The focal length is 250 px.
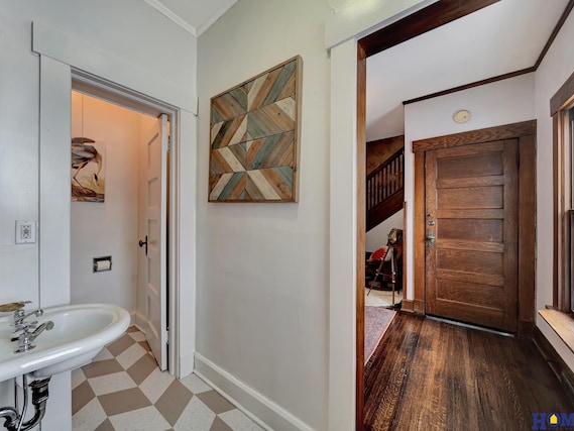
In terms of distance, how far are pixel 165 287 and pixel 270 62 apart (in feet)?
5.71

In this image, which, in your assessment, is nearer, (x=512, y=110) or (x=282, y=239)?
(x=282, y=239)

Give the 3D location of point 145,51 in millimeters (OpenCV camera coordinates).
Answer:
(-954, -1096, 1596)

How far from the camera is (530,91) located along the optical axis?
2.49 meters

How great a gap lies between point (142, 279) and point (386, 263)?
371cm

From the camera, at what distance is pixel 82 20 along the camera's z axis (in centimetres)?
132

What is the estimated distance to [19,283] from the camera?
3.60 ft

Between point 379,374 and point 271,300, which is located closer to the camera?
point 271,300

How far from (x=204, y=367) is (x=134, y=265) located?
153cm

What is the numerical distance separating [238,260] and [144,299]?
4.91 feet

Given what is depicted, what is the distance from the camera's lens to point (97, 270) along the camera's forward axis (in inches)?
92.9

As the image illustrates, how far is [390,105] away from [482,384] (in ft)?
9.89

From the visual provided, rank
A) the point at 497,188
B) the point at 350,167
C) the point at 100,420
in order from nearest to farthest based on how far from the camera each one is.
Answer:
the point at 350,167, the point at 100,420, the point at 497,188

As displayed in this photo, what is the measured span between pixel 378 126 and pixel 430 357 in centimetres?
335

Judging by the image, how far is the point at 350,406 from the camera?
110cm

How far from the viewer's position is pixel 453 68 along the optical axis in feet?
8.06

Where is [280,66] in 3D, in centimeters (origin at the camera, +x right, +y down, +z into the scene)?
(-4, -82, 136)

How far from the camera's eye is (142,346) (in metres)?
2.18

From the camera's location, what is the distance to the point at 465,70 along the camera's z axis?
2485mm

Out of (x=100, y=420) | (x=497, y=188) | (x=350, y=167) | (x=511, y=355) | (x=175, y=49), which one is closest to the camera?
(x=350, y=167)

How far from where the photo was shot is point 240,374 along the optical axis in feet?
5.12

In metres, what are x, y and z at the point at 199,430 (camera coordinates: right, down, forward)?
(-0.49, 1.19, 1.34)

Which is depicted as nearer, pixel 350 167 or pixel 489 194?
pixel 350 167
